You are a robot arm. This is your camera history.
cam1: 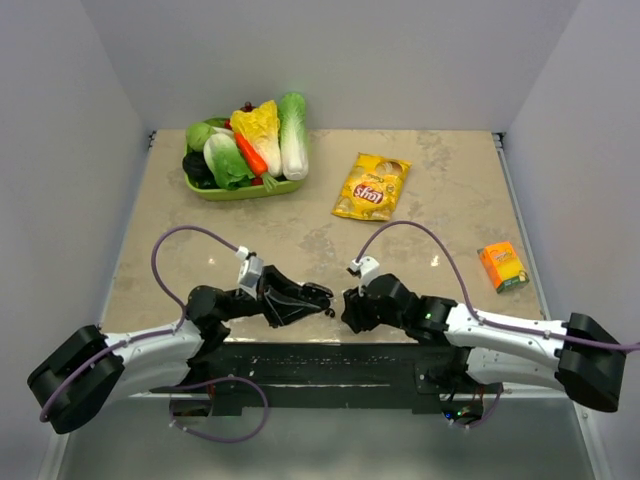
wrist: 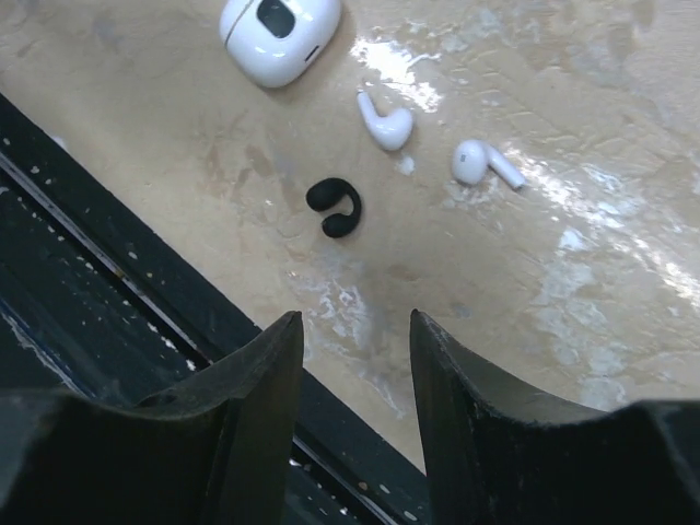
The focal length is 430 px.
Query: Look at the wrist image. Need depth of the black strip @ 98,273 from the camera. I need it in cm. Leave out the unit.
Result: 24.3
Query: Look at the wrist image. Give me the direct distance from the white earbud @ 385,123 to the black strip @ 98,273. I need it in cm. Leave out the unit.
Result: 18.3
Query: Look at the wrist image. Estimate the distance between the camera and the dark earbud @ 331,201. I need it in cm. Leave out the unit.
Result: 19.7
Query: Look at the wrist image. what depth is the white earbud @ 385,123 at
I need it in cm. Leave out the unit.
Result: 18.1
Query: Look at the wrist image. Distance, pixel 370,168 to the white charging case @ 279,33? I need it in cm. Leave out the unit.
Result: 6.8
